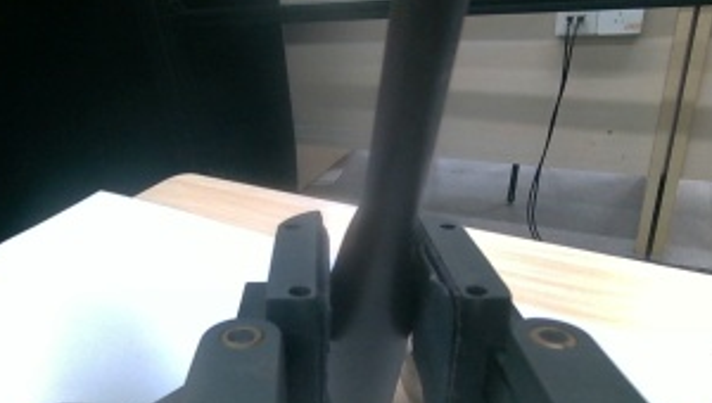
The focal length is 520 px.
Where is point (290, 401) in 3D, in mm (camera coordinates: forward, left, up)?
(77, 10, -31)

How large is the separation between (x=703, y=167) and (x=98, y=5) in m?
1.548

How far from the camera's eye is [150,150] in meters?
1.527

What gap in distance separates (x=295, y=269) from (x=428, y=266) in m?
0.023

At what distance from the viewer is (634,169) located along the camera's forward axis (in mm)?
1305

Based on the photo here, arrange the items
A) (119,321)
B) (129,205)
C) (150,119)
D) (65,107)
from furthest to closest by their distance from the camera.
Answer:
(150,119)
(65,107)
(129,205)
(119,321)

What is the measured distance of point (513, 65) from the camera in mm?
1319

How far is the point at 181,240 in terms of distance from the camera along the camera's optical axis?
1.351ft

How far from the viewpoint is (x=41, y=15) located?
1226mm

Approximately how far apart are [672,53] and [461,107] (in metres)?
0.485

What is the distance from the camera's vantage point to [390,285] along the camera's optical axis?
89 mm

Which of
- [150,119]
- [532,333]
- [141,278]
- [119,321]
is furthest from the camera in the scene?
[150,119]

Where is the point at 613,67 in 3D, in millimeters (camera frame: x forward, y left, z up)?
(1219, -579, 302)

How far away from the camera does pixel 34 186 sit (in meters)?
1.251

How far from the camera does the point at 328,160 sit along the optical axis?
2.066 m

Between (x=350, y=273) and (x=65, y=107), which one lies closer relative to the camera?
(x=350, y=273)

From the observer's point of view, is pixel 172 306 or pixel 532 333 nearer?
pixel 532 333

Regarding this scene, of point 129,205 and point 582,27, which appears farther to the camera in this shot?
point 582,27

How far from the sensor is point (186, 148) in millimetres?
1520

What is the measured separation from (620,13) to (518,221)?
63.1 centimetres

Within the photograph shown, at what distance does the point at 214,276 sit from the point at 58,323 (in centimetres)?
10.9

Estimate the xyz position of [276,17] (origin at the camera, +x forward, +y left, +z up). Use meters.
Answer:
(1.181, 0.183, 0.418)

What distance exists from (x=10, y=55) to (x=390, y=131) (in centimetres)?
141.3
